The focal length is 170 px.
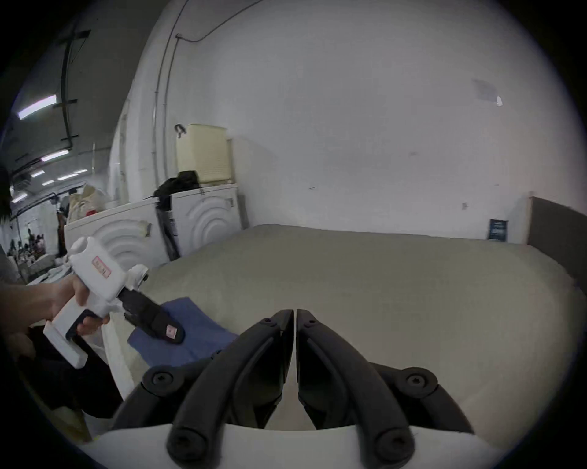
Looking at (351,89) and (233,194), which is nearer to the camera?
(351,89)

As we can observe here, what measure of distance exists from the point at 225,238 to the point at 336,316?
0.869 m

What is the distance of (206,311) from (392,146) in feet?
3.735

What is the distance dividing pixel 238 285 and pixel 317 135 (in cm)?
97.8

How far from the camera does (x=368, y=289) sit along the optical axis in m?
0.433

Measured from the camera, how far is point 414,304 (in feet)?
1.108

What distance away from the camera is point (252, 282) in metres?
0.528

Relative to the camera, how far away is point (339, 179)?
1013mm

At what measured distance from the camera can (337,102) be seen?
2.802 feet

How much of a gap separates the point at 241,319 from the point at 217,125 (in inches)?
65.69

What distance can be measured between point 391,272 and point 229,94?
5.872ft

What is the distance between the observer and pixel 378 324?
31.0 centimetres

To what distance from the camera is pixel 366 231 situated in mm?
1023

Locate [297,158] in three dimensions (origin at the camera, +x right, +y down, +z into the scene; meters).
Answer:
(0.025, -0.512, 1.100)

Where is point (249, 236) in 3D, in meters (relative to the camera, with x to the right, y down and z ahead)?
(-0.268, 0.012, 1.036)

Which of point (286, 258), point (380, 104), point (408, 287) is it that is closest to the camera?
point (408, 287)

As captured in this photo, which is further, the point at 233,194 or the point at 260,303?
the point at 233,194

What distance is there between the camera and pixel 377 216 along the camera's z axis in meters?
0.963

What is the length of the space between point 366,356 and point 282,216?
3.684 feet

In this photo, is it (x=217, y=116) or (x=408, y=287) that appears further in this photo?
(x=217, y=116)

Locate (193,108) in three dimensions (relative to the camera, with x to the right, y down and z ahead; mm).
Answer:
(-1121, -1426, 1398)

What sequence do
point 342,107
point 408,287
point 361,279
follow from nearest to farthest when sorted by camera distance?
point 408,287 → point 361,279 → point 342,107

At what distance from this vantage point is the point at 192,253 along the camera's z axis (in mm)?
812
